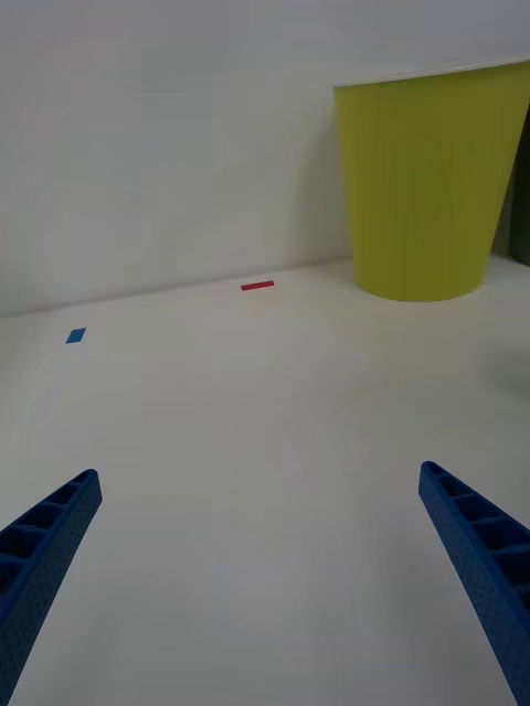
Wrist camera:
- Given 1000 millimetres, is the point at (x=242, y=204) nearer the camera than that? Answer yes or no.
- yes
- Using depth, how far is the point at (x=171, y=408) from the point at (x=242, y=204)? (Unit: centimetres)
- Roughly 32.9 centimetres in a straight line.
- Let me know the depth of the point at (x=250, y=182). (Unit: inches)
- Somewhere near 22.7 inches.
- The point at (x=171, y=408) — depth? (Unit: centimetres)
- About 38.8 centimetres from the camera.
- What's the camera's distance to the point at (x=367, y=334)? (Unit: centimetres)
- It's 45.7 centimetres away.
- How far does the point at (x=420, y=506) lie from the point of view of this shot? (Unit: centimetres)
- That's 26.3 centimetres.
